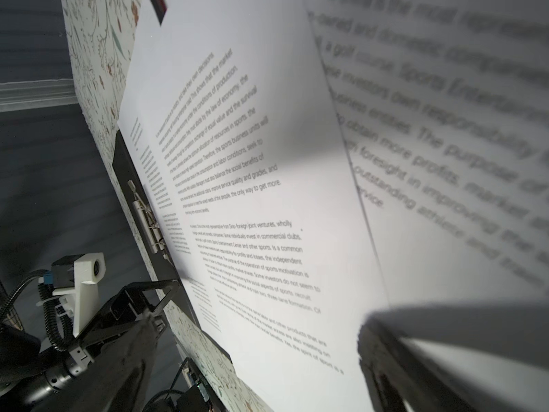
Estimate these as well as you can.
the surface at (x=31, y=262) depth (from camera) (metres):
0.562
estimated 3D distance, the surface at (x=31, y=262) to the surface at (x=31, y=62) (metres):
0.460
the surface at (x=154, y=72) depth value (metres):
0.164
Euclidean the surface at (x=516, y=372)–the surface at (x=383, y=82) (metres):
0.079
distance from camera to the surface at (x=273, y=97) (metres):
0.092
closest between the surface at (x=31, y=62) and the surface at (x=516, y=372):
surface at (x=516, y=372)
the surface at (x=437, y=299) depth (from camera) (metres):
0.073
